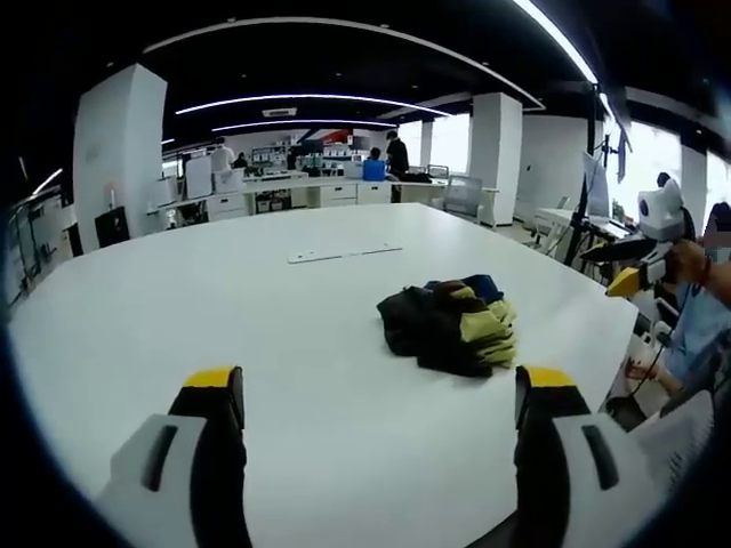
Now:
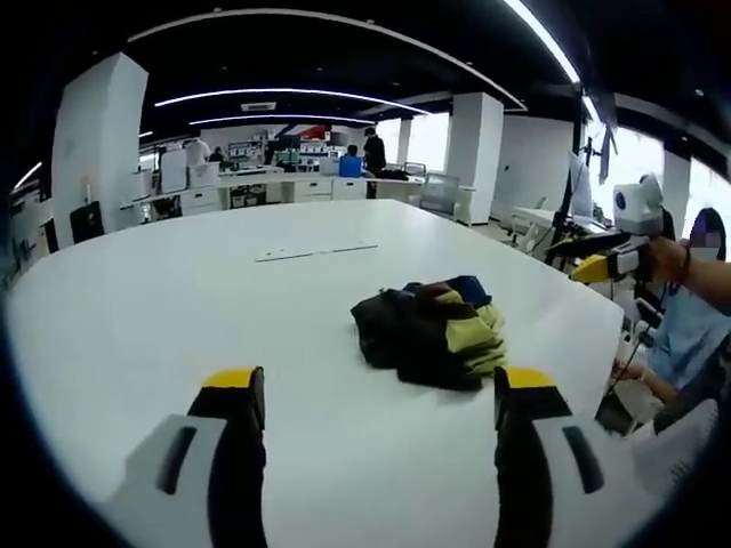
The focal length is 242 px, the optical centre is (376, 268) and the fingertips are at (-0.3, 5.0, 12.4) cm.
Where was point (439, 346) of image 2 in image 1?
[454, 337]
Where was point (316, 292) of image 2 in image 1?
[345, 291]
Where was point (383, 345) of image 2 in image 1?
[406, 335]
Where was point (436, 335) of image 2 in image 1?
[452, 326]
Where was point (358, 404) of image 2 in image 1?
[381, 387]
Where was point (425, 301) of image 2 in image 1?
[442, 297]
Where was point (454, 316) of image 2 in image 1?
[467, 310]
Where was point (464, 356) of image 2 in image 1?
[476, 346]
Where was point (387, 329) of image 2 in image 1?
[410, 322]
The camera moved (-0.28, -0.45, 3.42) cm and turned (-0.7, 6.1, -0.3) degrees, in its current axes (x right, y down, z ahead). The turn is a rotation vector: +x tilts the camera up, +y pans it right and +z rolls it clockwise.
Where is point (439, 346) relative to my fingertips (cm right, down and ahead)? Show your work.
Match in image 1: (454, 337)
Lens distortion: small
Corrected for the turn = (454, 337) rotated by (0.7, -6.1, 0.3) degrees = (426, 332)
Shift in y = 332 - 346 = -14 px
Pixels from centre = 332 - 268 = 64 px
Depth = (focal length * move down - pixels from centre * move ahead) / shift = (242 * (-0.45) - 64 * 3.42) / (-14) = (-108.9 - 218.88) / (-14) = -327.78 / (-14) = 23.4 cm
Right of the camera ≈ 6.5 cm
Down from the camera ≈ 8.1 cm
Offset = (right, down, depth) - fingertips = (6.5, 8.1, 23.4) - (-0.3, 5.0, 12.4) = (6.8, 3.1, 11.0) cm
Between the fingers? no
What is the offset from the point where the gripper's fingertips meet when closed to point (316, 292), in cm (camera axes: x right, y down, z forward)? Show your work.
Match in image 1: (345, 291)
Lens distortion: small
Corrected for the turn = (345, 291) rotated by (0.7, -6.1, 0.3) degrees = (318, 288)
Shift in y = 288 - 292 = -4 px, too small to triangulate
Depth by eye ≈ 37.7 cm
Right of the camera ≈ -9.5 cm
Down from the camera ≈ 3.9 cm
Offset = (right, down, depth) - fingertips = (-9.5, 3.9, 37.7) - (-0.3, 5.0, 12.4) = (-9.2, -1.1, 25.3) cm
Between the fingers? no
